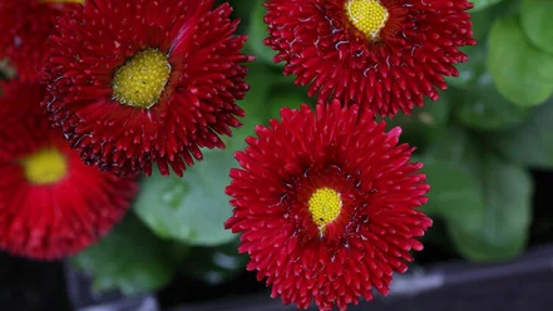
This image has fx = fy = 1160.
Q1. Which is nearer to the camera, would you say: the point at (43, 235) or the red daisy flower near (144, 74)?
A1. the red daisy flower near (144, 74)

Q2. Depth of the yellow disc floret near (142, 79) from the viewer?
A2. 22.3 centimetres

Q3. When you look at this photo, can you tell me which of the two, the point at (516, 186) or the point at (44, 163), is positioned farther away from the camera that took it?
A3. the point at (516, 186)

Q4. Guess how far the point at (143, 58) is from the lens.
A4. 22.5 centimetres

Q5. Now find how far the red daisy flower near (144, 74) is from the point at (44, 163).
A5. 7.1 centimetres

